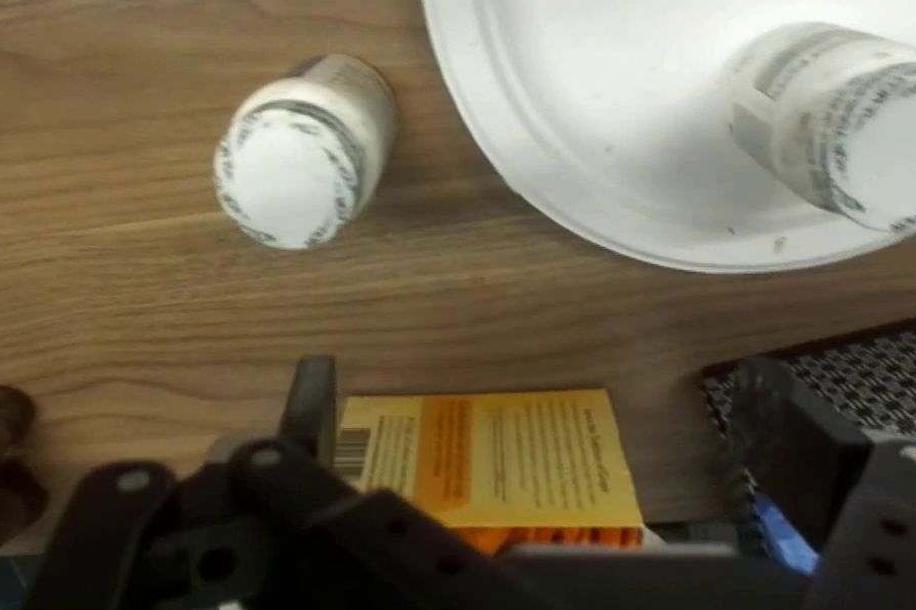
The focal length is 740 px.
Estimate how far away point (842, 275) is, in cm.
28.0
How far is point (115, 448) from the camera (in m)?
0.357
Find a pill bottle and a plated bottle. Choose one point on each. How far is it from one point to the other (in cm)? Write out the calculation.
Pill bottle: at (307, 152), depth: about 19.7 cm
Plated bottle: at (848, 125), depth: about 18.1 cm
Difference across the image: about 13.4 cm
Depth difference = 19.7 - 18.1 = 1.6 cm
Distance = sqrt(difference across the image^2 + depth difference^2) = sqrt(13.4^2 + 1.6^2) = 13.5 cm
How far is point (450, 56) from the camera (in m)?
0.244
